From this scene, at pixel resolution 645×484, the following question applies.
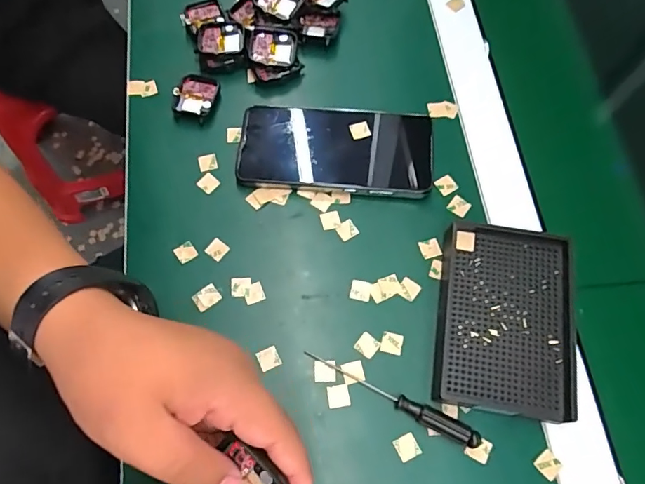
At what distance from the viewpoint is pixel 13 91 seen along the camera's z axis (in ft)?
2.492

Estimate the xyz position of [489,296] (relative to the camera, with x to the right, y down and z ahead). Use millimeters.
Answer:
(124, 42, 354)

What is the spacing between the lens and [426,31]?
0.537 meters

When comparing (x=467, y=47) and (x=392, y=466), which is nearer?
(x=392, y=466)

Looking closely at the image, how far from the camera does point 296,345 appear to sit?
34.5 centimetres

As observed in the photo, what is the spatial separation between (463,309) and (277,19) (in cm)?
30.9

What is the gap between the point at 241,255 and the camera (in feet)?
1.226

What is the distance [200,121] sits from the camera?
1.376ft

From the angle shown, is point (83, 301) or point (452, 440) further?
point (452, 440)

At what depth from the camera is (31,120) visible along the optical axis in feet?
2.866

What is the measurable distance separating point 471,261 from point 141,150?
11.79 inches

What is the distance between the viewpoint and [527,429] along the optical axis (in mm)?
329

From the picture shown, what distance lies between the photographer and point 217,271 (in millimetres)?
366

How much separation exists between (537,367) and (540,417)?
3.4 centimetres

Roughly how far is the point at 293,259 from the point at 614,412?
1.111ft

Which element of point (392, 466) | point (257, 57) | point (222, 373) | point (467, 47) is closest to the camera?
point (222, 373)

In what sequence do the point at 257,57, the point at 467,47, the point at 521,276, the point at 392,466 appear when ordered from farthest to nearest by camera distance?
the point at 467,47 > the point at 257,57 > the point at 521,276 > the point at 392,466

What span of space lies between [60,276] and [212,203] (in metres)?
0.170

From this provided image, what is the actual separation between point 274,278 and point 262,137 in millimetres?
127

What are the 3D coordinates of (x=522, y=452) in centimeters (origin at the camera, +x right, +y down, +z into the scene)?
(13.9, 14.8, 32.3)

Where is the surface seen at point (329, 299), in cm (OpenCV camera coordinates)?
(0.5, 4.6, 36.2)

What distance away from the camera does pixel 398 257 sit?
378mm

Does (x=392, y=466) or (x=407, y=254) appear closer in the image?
(x=392, y=466)
